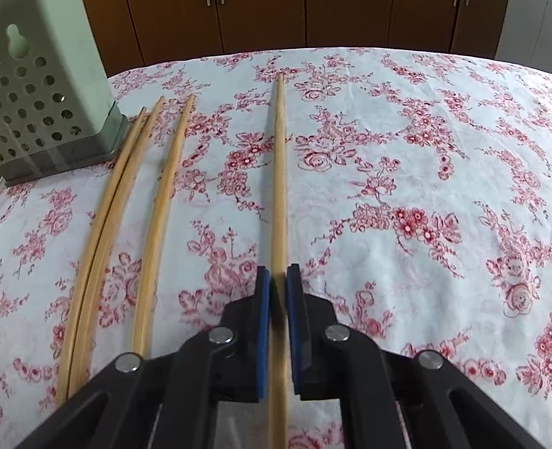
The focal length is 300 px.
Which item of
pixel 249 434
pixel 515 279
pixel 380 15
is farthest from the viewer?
pixel 380 15

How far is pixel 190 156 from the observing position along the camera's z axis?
0.185m

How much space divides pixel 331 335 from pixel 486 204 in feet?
0.448

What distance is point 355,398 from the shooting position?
5.8cm

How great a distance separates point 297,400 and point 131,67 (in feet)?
4.789

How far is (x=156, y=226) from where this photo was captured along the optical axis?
0.489 feet

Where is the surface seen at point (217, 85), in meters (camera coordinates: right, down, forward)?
(-0.052, -0.120, 0.239)

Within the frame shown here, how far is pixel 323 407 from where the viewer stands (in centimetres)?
9.8

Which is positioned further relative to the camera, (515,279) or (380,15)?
(380,15)

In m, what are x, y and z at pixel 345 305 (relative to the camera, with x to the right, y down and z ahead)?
(0.030, 0.035, 0.123)

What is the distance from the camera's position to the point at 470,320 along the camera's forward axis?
0.364ft

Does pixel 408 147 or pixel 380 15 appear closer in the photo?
pixel 408 147

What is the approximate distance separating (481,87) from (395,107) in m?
0.136

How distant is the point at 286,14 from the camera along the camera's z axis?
1.050 m

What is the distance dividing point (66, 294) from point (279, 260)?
0.376 ft

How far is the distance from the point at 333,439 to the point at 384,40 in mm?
1520

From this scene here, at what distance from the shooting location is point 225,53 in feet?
3.846

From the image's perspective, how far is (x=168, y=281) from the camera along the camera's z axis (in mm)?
133

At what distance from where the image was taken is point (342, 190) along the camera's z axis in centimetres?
16.1

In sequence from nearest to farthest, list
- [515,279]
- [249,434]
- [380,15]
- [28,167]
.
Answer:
[249,434] → [515,279] → [28,167] → [380,15]

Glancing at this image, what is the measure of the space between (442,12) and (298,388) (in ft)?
5.358

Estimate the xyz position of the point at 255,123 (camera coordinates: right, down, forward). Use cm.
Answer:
(-1.5, -7.0, 20.2)

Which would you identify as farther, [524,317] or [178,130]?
[178,130]
